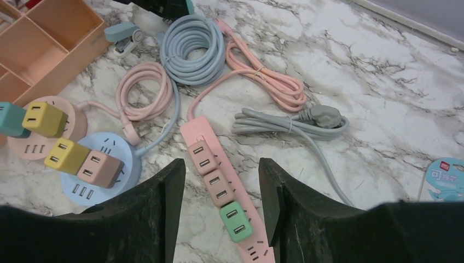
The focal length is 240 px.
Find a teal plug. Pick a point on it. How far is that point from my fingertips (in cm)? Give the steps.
Where the fingertips would meet: pixel (222, 162), depth ≈ 14.9 cm
Teal plug: pixel (12, 112), depth ≈ 33.0 cm
Ahead = object depth - fingertip depth = 33.0 - 14.9 = 18.1 cm
Right of the fingertips ≈ -30.5 cm
Down from the fingertips ≈ -4.8 cm
Straight-line distance = √(ahead² + right² + down²) = √(18.1² + (-30.5)² + (-4.8)²) = 35.8 cm
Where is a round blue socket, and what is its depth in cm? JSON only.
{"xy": [87, 194], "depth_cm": 32.5}
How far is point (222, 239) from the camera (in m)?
0.322
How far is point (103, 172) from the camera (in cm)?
29.7
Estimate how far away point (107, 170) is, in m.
0.303
